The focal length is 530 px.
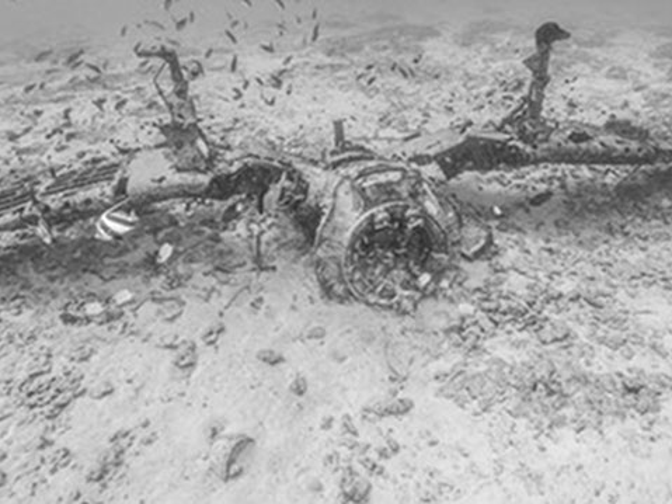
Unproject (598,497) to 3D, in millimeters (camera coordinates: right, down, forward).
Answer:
(1614, 1515, 3312)

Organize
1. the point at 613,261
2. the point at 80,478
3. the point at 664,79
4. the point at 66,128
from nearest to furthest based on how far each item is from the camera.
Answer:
the point at 80,478, the point at 613,261, the point at 66,128, the point at 664,79

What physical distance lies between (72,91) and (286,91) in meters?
5.78

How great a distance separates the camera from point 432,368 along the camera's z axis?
4275 mm

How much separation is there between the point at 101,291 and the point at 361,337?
2657 millimetres

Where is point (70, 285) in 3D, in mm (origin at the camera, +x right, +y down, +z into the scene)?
(-2692, 342, 5215)

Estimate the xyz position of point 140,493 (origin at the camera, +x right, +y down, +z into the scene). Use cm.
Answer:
(-125, 155, 332)

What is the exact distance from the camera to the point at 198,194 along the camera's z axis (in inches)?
211

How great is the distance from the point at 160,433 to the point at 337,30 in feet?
75.7

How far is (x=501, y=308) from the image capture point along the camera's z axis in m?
4.91

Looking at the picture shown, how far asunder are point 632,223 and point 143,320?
562 centimetres

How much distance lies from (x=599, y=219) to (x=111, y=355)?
5.67m

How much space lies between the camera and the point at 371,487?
338 cm

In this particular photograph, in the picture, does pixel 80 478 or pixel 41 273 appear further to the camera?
pixel 41 273

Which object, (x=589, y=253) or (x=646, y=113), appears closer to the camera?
(x=589, y=253)

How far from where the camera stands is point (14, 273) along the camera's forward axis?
532 cm

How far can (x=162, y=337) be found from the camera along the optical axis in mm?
4603

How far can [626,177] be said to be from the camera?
737cm

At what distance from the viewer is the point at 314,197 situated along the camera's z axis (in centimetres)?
502

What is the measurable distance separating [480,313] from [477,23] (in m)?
22.8

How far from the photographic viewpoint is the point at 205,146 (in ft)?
18.0

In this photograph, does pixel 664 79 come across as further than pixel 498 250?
Yes

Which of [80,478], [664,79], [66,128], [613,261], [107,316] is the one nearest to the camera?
[80,478]
